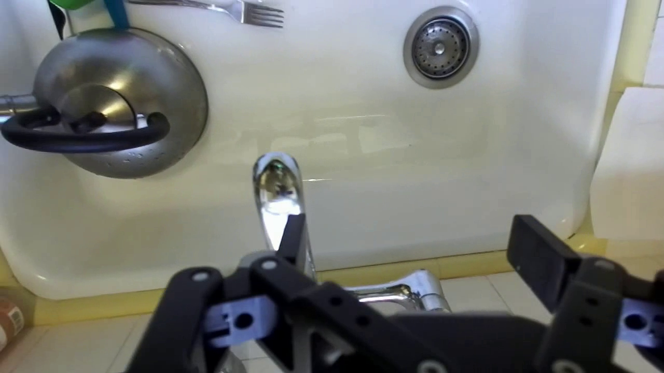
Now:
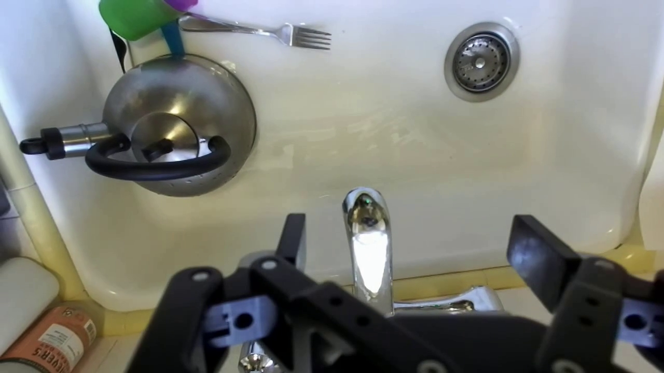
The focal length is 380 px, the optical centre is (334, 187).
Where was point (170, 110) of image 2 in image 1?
[105, 82]
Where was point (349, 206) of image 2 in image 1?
[258, 172]
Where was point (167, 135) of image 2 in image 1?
[99, 109]
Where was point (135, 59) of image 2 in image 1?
[75, 30]
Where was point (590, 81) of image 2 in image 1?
[546, 69]
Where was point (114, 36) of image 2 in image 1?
[51, 5]
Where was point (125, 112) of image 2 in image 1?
[55, 82]
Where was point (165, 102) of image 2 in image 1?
[100, 74]
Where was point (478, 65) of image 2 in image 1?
[438, 51]
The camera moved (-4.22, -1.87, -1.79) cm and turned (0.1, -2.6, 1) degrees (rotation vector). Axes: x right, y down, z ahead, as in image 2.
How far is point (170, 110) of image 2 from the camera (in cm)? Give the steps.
In image 1: (105, 82)
Lens distortion: small
Without the rotation = (105, 82) rotated by (-0.1, 2.6, -1) degrees = (126, 89)
Parallax in x = 126 − 170 = -44 px
Pixels from centre = 126 − 334 = -208 px
Depth = (focal length × move right − pixels from centre × move ahead) ÷ parallax = (380 × (-4.22) − (-208) × (-1.79)) ÷ (-44) = (-1603.6 − 372.32) ÷ (-44) = -1975.92 ÷ (-44) = 44.9 cm
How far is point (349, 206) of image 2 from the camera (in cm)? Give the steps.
In image 1: (258, 172)
Lens distortion: small
Without the rotation = (258, 172) rotated by (-0.1, 2.6, -1) degrees = (276, 174)
Parallax in x = 276 − 349 = -73 px
Pixels from centre = 276 − 334 = -58 px
Depth = (focal length × move right − pixels from centre × move ahead) ÷ parallax = (380 × (-4.22) − (-58) × (-1.79)) ÷ (-73) = (-1603.6 − 103.82) ÷ (-73) = -1707.42 ÷ (-73) = 23.4 cm
